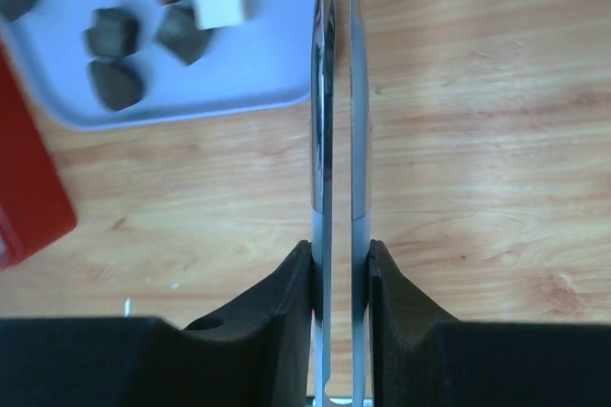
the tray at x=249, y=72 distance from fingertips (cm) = 16.1
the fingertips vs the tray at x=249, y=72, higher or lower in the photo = lower
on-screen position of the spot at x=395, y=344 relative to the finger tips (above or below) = below
